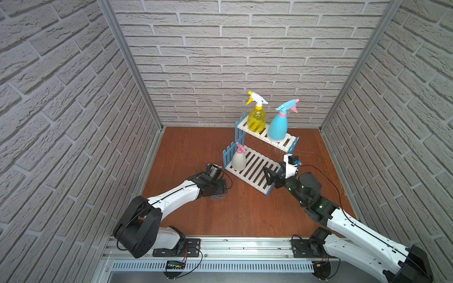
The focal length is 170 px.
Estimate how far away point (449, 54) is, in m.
0.525
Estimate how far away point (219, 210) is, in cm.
86.0
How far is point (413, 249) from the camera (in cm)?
42.9
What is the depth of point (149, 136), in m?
1.134
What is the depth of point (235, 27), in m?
0.784
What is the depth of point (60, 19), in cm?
53.4
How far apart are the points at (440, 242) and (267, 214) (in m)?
0.583
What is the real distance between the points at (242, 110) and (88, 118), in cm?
80.2
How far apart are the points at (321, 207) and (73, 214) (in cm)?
84.7
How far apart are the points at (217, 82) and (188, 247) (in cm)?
86.0
